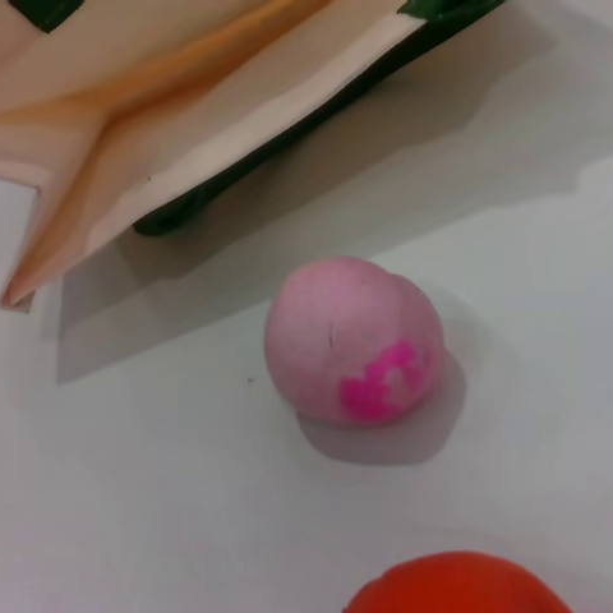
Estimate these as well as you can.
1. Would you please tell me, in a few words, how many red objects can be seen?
Just one red object
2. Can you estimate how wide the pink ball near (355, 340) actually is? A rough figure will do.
6 cm
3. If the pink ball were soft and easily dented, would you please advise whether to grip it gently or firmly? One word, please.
Gently
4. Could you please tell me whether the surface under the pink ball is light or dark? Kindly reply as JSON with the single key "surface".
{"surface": "light"}
